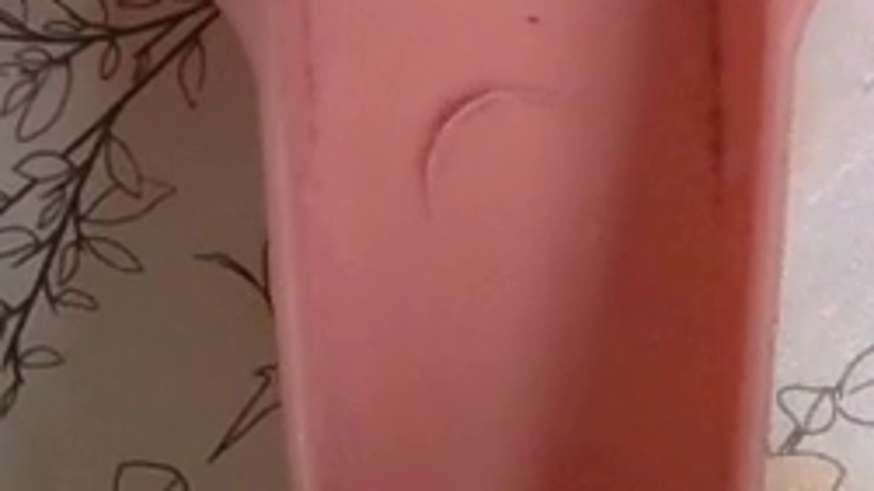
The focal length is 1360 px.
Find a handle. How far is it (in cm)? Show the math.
Position in the image: (517, 74)
Opposite edges: (297, 471), (753, 471)
Apparent size = 753 - 297 = 456 px
Physical size: about 2.4 cm
Distance from the camera = focal length * physical size / apparent size = 1360 * 2.4 / 456 = 7.2 cm
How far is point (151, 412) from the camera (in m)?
0.099
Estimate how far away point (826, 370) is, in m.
0.106
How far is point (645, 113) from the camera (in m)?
0.069
